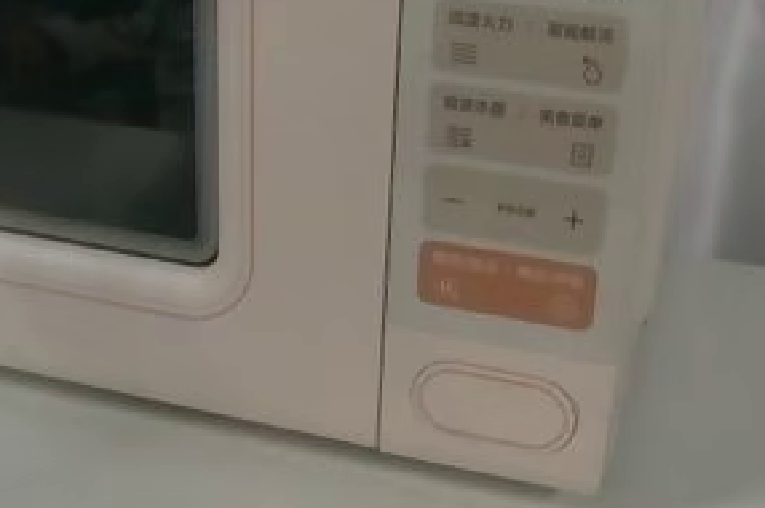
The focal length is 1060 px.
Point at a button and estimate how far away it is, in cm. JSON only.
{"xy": [498, 399], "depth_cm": 36.4}
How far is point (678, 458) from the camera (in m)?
0.42
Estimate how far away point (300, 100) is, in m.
0.34
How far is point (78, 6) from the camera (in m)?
0.36
